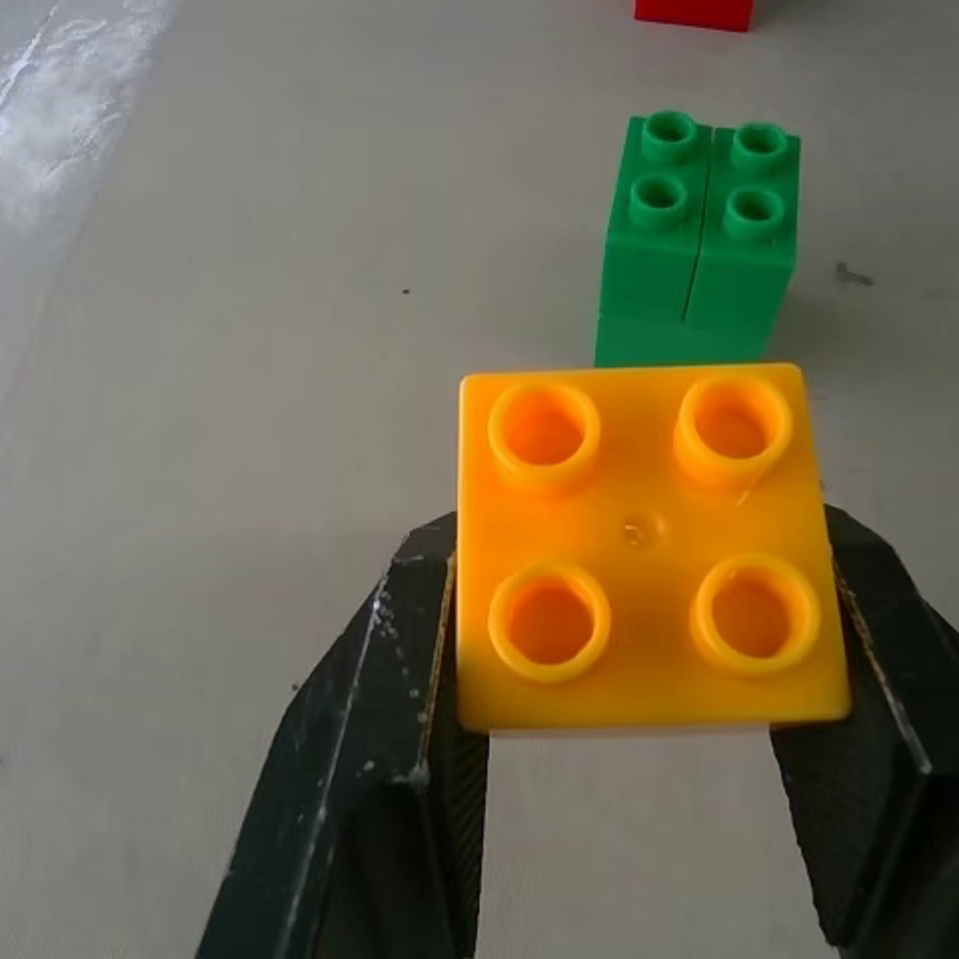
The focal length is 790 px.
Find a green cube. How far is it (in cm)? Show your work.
Pixel: (658, 204)
Opposite edges: (639, 319), (674, 112)
Span in pixels = sqrt((674 - 639)**2 + (319 - 112)**2) = 210 px
Physical span ~ 3.6 cm
Distance from the camera = focal length * physical span / span in pixels = 790 * 3.6 / 210 = 13.5 cm
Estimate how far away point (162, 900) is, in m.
0.114
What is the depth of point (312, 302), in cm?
16.7
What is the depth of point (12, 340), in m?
0.164
